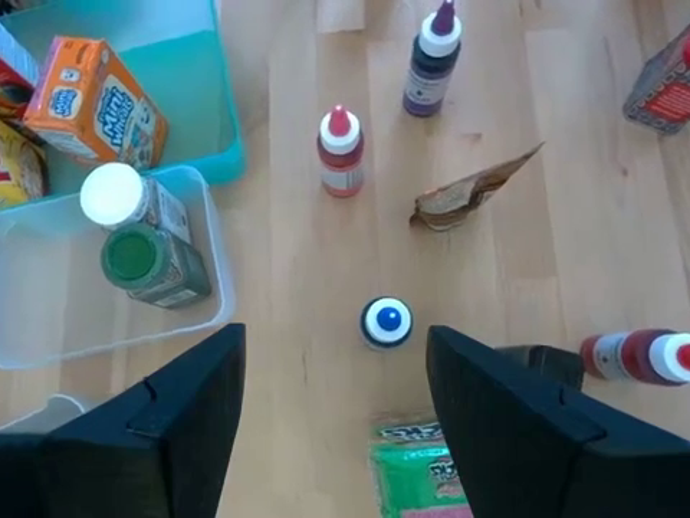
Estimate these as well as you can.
1. Which side edge of the image does the green jar located at [151, 264] manage to be nearer to than the small red-capped bottle located at [339, 141], right or left?
left
2. Suppose a hand presses on the camera-view left side of the green jar located at [151, 264] and shoves it sideways; will the green jar located at [151, 264] go away from the gripper or toward the gripper?
toward the gripper
3. Suppose the picture were reflected as in a mirror. Where would the green packet located at [420, 489] sit relative to the gripper, left or right?
left
